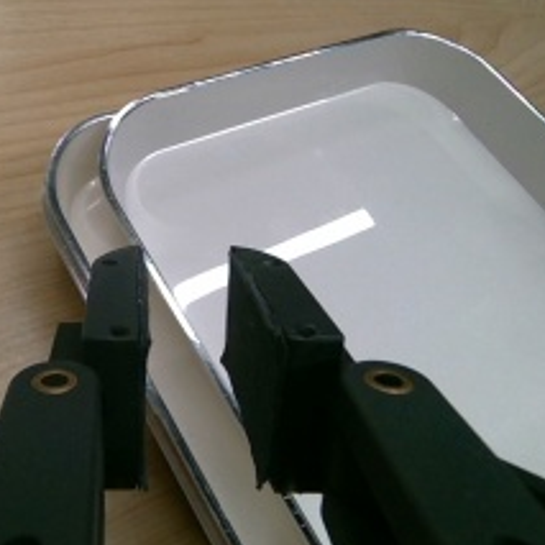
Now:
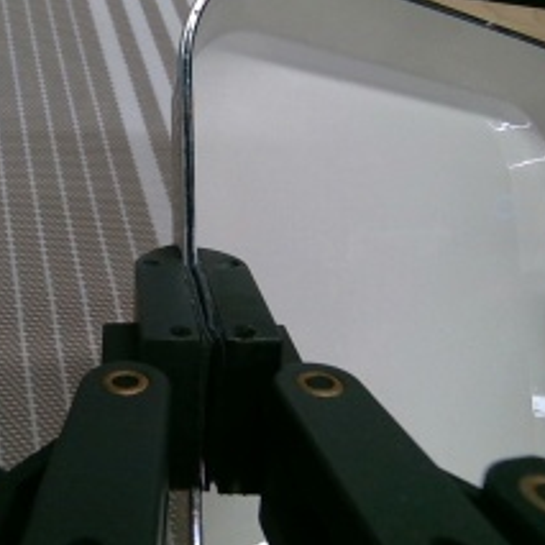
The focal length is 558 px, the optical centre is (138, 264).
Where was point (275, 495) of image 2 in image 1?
on the gripper
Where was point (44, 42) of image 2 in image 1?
out of view
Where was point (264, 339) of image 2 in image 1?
on the gripper
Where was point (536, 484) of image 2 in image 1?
on the gripper
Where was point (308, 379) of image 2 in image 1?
on the gripper
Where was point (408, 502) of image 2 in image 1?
on the gripper
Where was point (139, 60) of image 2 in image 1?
out of view
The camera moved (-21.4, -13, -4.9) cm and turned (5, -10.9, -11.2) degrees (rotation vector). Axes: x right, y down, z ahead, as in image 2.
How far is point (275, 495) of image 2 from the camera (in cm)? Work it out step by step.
Match in image 1: it moves with the camera, so can't triangulate
Depth ≈ 7.4 cm
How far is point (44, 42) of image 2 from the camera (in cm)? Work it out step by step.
Match in image 1: out of view, so can't triangulate
Depth ≈ 30.1 cm
